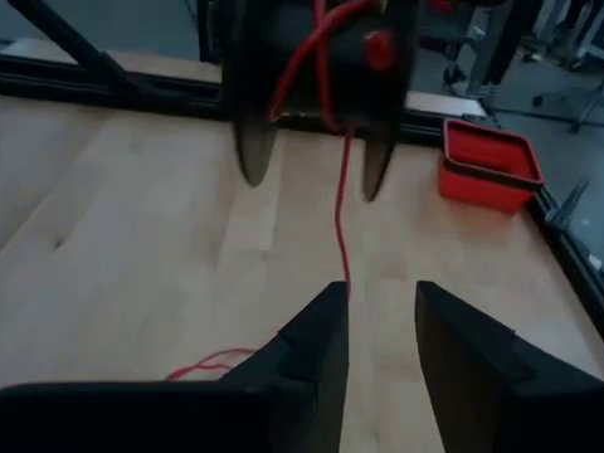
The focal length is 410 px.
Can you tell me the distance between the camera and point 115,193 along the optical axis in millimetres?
417

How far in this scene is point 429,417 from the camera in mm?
275

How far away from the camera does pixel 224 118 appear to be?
1.760 ft

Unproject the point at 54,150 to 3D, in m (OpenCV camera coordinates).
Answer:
(-0.261, -0.081, 0.458)

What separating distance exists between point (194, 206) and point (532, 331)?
335mm

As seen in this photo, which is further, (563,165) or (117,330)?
(563,165)

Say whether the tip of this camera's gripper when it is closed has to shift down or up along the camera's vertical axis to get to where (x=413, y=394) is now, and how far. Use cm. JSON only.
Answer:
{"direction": "down", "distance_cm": 10.3}

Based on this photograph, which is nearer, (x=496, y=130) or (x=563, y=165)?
(x=496, y=130)

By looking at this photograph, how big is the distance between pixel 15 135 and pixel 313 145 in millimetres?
328

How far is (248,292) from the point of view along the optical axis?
342 millimetres

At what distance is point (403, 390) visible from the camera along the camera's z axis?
288 mm

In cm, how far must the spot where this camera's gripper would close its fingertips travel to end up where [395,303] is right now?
25.0

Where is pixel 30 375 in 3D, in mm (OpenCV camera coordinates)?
(-174, 96, 279)

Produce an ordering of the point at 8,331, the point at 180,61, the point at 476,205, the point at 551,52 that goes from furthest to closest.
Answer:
the point at 551,52 > the point at 180,61 > the point at 476,205 > the point at 8,331

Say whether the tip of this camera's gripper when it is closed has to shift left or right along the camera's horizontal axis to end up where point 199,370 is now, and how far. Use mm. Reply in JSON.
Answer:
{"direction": "left", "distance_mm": 92}

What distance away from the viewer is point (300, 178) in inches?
18.34

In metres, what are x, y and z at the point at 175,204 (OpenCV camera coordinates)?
(-0.123, -0.021, 0.413)

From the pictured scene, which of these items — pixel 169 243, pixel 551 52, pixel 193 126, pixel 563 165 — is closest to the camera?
pixel 169 243

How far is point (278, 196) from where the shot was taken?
1.435 ft

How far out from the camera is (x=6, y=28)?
2.506 meters

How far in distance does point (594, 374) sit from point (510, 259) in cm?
12.9

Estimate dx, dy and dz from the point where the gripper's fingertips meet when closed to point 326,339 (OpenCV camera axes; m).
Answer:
(-0.017, 0.000, -0.038)

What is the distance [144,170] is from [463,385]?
17.13 inches

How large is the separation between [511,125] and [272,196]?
2442mm

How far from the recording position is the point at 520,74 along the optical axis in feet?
10.018

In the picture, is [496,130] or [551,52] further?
[551,52]

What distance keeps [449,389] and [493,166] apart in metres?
0.489
